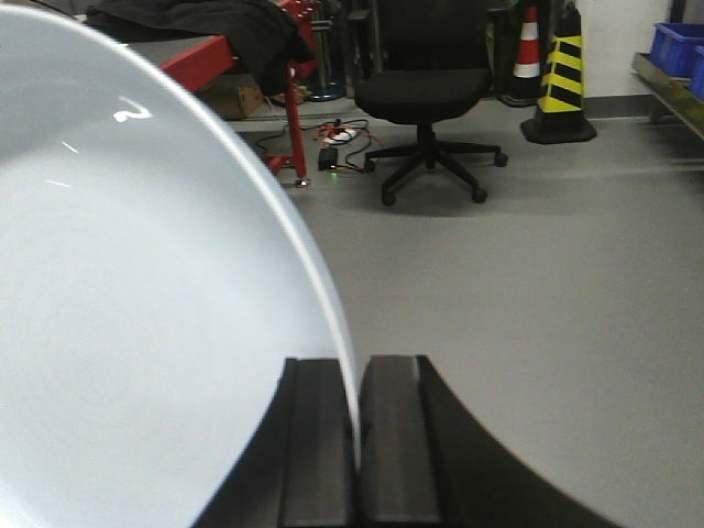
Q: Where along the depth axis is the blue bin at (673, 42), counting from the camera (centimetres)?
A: 212.2
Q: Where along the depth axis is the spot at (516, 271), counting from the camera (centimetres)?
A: 182.6
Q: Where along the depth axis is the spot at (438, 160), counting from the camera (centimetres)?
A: 230.9
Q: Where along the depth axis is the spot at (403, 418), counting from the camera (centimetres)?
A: 9.3
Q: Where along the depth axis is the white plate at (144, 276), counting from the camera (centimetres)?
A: 14.3
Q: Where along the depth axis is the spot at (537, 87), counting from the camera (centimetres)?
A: 288.8
